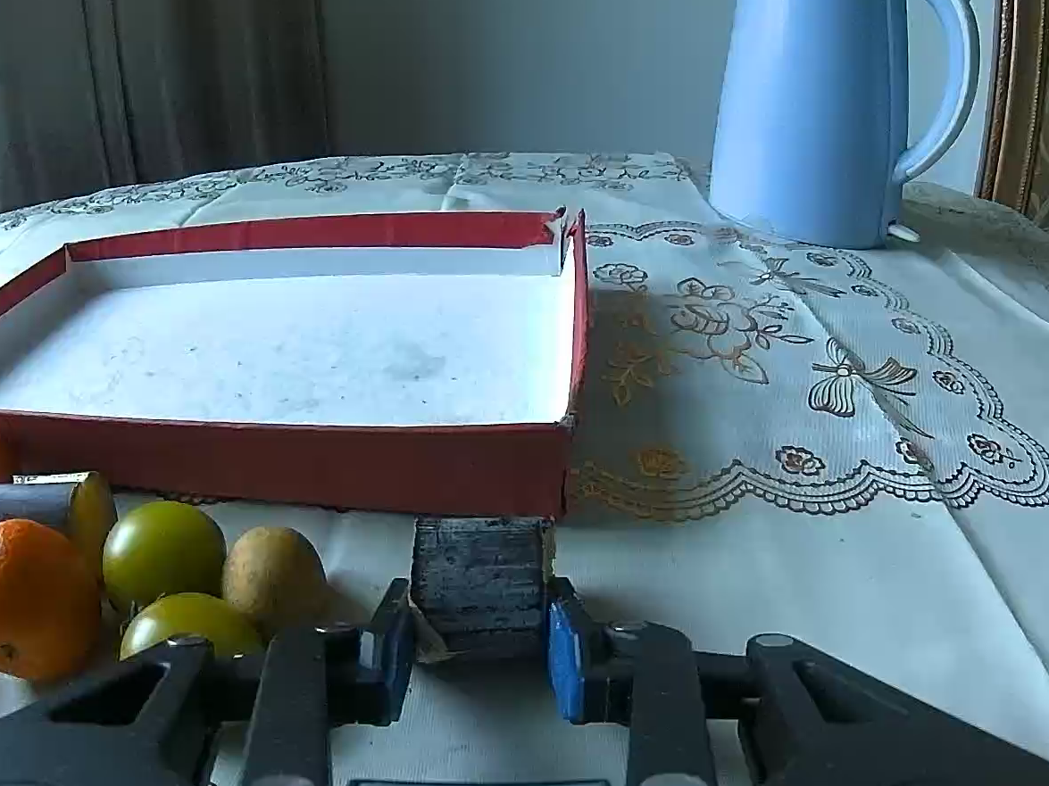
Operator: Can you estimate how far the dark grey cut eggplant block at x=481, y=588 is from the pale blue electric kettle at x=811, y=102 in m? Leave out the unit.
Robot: 0.424
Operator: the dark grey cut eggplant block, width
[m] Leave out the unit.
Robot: 0.027
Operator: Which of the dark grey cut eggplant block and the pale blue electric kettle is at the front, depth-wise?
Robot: dark grey cut eggplant block
